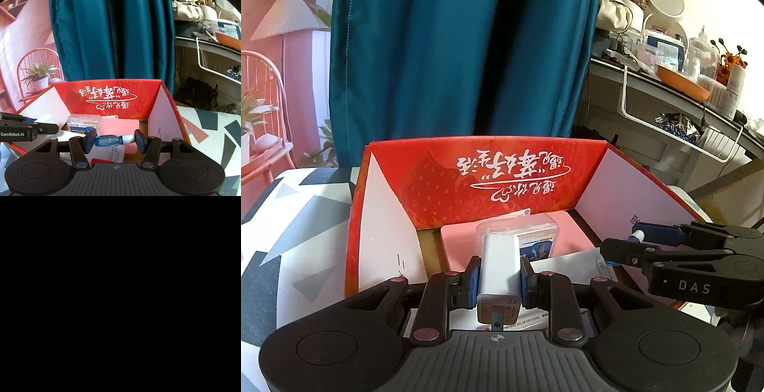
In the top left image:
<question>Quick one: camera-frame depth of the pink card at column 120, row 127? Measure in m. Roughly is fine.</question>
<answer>0.27 metres.</answer>
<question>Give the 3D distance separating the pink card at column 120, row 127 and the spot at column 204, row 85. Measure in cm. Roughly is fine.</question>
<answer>69 centimetres.</answer>
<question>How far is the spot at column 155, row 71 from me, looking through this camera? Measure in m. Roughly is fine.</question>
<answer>0.39 metres.</answer>
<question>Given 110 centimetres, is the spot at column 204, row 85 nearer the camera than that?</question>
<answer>Yes.</answer>
